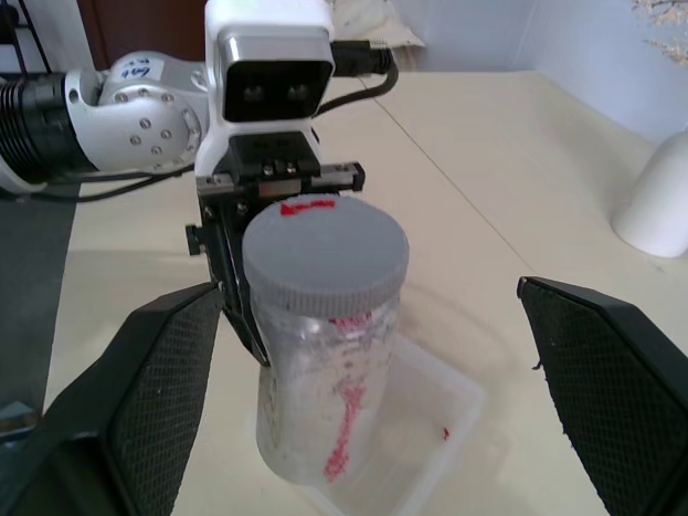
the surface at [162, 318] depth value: 7.4 cm.
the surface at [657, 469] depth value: 6.2 cm.
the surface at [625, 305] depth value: 7.6 cm.
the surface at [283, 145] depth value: 18.7 cm.
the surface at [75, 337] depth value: 31.0 cm.
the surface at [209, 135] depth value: 19.7 cm.
